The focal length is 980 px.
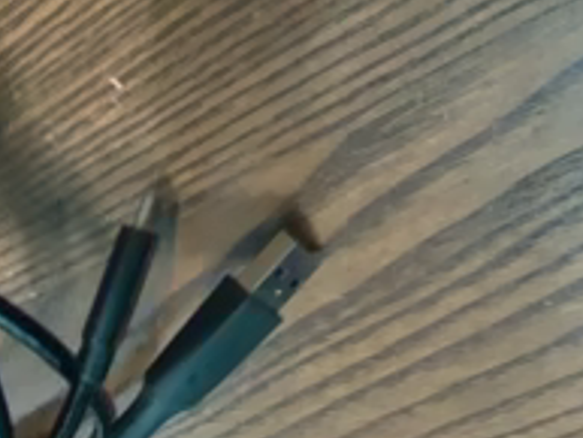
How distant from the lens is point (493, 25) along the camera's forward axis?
0.481ft

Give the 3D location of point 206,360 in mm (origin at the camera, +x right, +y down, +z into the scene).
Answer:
(-18, 29, 207)

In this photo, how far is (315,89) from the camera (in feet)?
0.54

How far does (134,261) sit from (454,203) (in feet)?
0.21

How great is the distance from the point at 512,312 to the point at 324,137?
5.0 centimetres

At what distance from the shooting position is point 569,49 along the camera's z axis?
146 mm

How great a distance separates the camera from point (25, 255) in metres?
0.21

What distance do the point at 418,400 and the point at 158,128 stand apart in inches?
3.16

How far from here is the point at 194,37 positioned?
0.16m

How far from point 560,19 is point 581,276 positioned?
2.01 inches

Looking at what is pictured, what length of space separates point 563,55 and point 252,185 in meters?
0.06

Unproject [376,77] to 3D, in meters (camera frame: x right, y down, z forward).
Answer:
(0.014, -0.023, 0.159)

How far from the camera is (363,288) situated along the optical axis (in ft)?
0.63

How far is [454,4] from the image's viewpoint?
0.15 m

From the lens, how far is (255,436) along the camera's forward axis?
23.3 centimetres

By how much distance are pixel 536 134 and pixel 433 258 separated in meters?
0.03

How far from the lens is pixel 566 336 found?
18.4cm

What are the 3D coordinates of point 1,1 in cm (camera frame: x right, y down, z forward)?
(-5.1, -3.8, 17.0)
